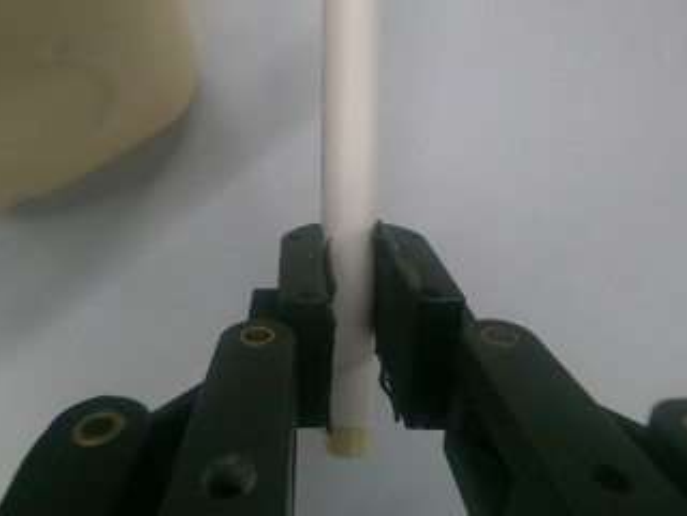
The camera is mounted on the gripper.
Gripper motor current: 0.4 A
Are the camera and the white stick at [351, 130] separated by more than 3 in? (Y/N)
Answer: Y
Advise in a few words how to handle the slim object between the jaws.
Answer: Grip it gently but firmly.
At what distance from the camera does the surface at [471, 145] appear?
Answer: Depth: 6.1 in.
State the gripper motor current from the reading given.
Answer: 0.4 A
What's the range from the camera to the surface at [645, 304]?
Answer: That's 6.0 in.
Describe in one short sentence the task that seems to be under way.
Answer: The gripper is holding a white stick, perhaps to pick it up or move it.
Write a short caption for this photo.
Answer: Black gripper holding a white rod
